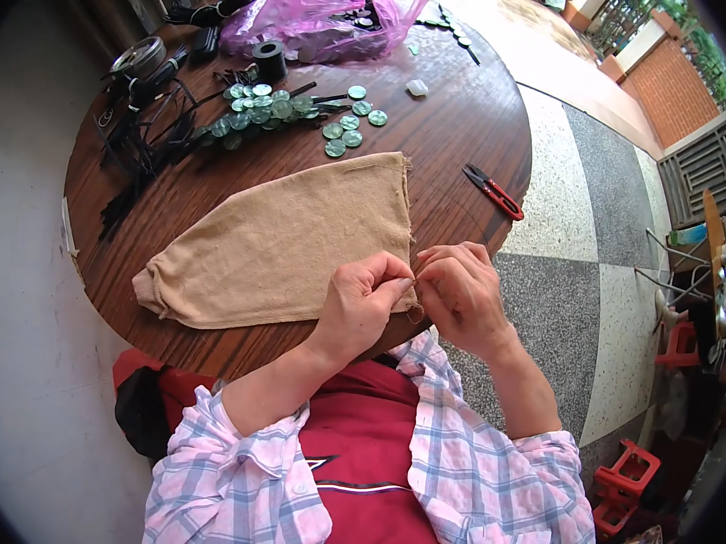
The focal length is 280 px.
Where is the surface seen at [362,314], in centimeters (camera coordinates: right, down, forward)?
(0.0, 3.4, 22.1)

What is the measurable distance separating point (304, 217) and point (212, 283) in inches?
5.21

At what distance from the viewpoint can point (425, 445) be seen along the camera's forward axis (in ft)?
0.768

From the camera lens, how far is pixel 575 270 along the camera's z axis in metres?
1.097

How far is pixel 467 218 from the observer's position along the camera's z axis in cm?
32.6

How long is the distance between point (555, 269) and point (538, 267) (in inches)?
4.64

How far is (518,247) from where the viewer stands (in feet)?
3.550

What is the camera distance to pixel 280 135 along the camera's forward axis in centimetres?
31.5

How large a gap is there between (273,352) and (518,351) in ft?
0.864

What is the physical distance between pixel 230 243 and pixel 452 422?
317 millimetres

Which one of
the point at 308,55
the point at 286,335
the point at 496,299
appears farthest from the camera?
the point at 308,55

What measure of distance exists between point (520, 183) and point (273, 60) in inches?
15.70

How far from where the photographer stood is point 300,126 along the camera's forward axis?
12.50 inches

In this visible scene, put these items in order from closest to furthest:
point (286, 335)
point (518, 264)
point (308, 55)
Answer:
point (286, 335)
point (308, 55)
point (518, 264)

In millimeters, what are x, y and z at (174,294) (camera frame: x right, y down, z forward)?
(-220, 28, 272)

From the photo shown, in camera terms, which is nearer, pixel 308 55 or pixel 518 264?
pixel 308 55

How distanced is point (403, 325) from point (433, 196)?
0.158m

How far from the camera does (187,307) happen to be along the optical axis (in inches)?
10.95

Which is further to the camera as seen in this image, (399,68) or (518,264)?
(518,264)

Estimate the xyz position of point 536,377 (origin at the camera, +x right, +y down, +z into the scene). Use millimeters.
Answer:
(197, 120, 255)

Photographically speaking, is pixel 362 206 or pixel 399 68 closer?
pixel 362 206

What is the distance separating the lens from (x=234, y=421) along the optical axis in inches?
9.00

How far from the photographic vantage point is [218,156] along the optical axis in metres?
0.307
